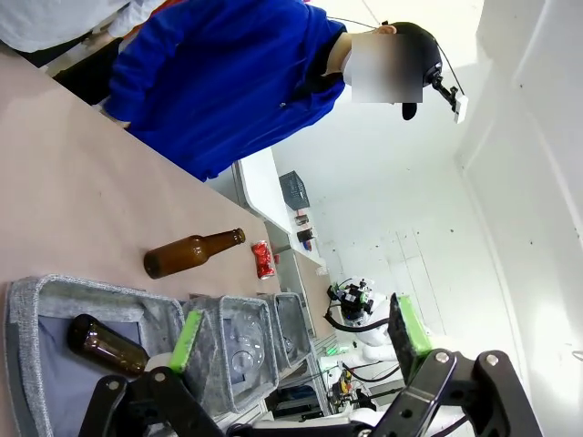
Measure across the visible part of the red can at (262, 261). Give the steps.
Real size ~ 12.3 cm
Edge pixels: (258, 242), (267, 278)
Size in the image = sqrt((267 - 258)**2 + (278 - 242)**2) = 37 px
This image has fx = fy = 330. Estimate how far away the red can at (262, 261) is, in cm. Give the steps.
Depth = focal length * real size / size in the image = 330 * 12.3 / 37 = 109.7 cm
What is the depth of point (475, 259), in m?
3.235
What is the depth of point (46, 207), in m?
0.367
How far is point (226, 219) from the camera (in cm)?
98.5
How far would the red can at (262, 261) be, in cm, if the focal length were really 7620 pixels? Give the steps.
Depth = focal length * real size / size in the image = 7620 * 12.3 / 37 = 2533.1 cm
